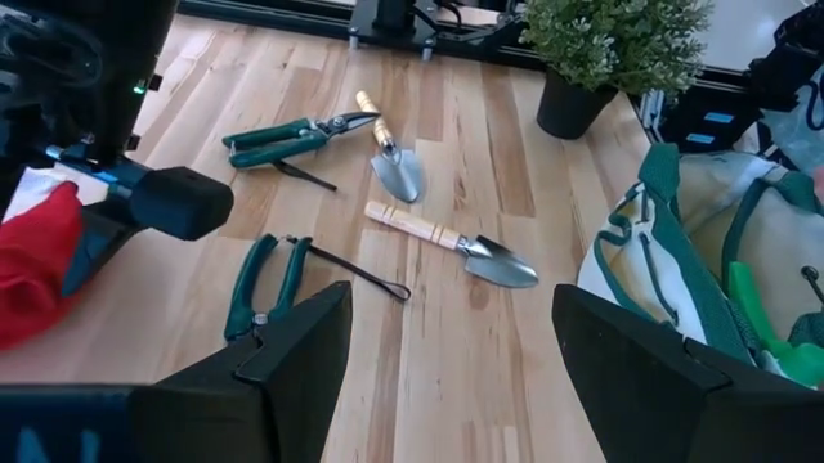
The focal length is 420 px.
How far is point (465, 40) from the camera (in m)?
0.62
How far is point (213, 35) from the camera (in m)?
0.58
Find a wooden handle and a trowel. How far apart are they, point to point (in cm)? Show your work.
Wooden handle: pixel (381, 212), depth: about 40.1 cm
Trowel: pixel (493, 264), depth: about 39.0 cm
Difference in the image plane: about 11.6 cm
Depth difference = 40.1 - 39.0 = 1.1 cm
Distance = sqrt(difference in the image plane^2 + depth difference^2) = sqrt(11.6^2 + 1.1^2) = 11.7 cm
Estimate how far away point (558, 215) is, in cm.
45.2
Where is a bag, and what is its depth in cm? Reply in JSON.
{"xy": [713, 225], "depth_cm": 31.1}
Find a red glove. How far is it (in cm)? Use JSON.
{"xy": [41, 233], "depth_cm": 28.7}
